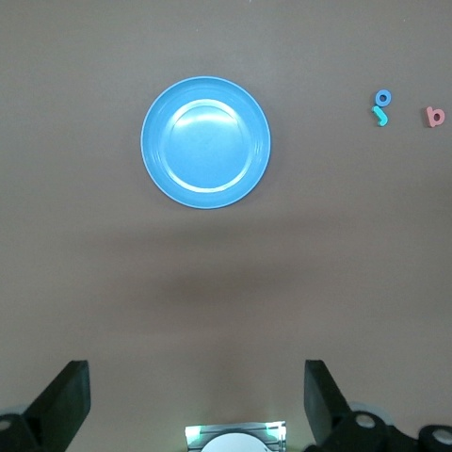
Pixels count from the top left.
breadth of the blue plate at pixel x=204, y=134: 19.6 cm
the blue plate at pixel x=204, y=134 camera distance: 57.0 cm
